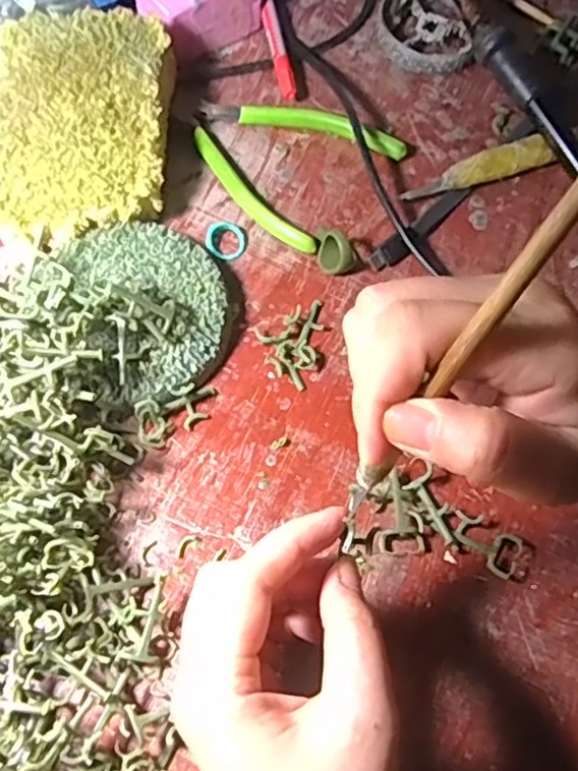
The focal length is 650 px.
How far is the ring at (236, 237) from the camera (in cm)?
37.1
